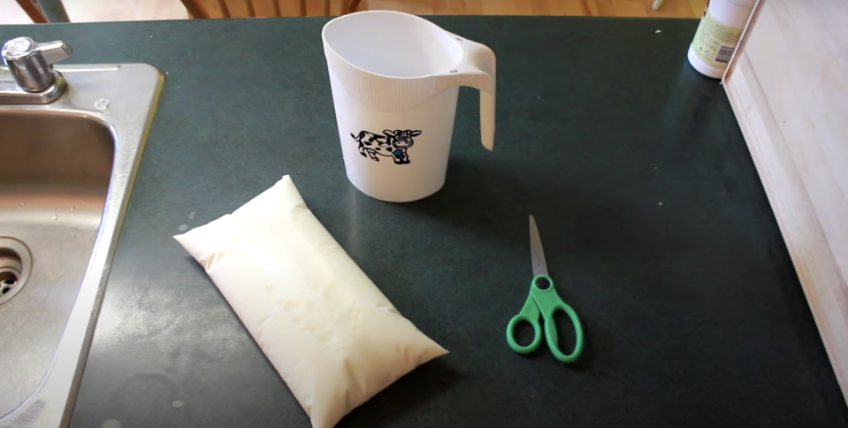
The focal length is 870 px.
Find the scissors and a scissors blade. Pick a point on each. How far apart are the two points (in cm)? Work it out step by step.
Scissors: pixel (542, 307), depth: about 91.9 cm
Scissors blade: pixel (537, 249), depth: about 97.3 cm
Difference in the image plane: about 5.9 cm
Depth difference = 97.3 - 91.9 = 5.4 cm
Distance = sqrt(difference in the image plane^2 + depth difference^2) = sqrt(5.9^2 + 5.4^2) = 8.0 cm
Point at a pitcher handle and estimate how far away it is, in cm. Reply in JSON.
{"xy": [479, 80], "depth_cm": 88.0}
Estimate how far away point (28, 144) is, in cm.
115.6
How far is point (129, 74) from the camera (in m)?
1.154
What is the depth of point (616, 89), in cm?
116.0
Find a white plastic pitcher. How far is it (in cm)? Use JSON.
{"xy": [401, 99], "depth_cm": 87.8}
